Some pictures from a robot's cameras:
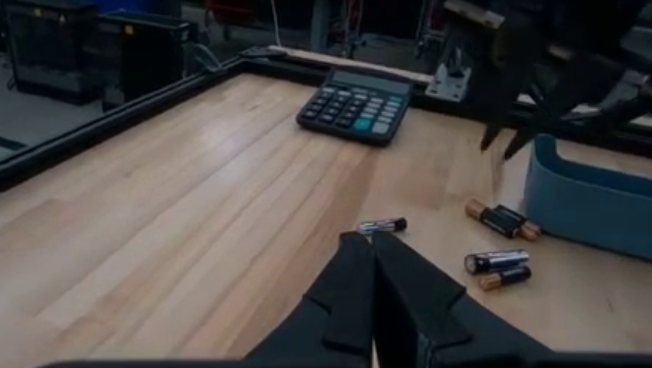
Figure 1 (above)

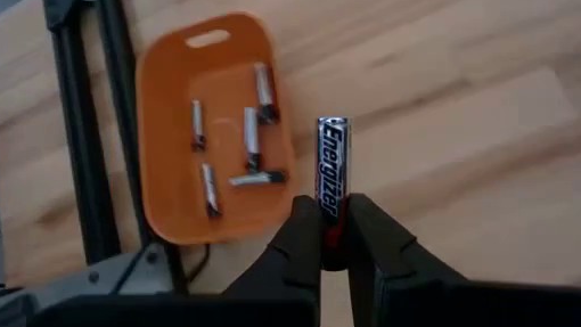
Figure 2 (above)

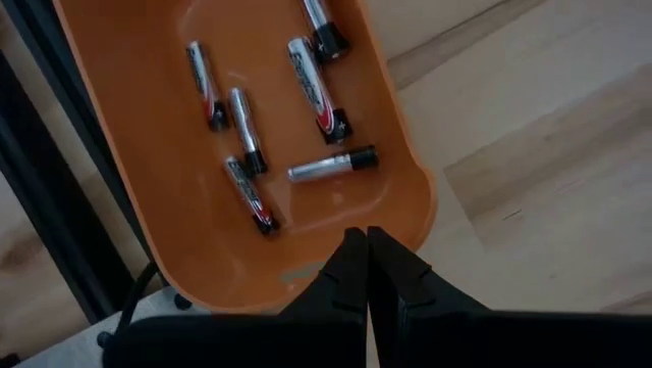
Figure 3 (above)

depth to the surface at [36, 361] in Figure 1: 10.2 inches
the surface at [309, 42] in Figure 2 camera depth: 12.0 inches
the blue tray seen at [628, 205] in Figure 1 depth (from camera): 15.2 inches
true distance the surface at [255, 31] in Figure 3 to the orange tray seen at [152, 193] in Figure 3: 3.6 inches
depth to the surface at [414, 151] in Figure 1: 21.8 inches
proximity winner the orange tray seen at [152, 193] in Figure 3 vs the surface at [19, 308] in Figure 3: the orange tray seen at [152, 193] in Figure 3
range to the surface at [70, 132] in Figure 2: 13.1 inches
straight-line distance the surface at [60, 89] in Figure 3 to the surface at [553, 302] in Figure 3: 10.6 inches
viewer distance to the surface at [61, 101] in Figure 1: 107.1 inches
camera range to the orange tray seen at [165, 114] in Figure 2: 11.6 inches
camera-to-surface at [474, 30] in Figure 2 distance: 10.7 inches
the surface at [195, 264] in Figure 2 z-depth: 11.9 inches
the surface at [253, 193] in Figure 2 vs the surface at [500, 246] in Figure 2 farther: the surface at [253, 193] in Figure 2
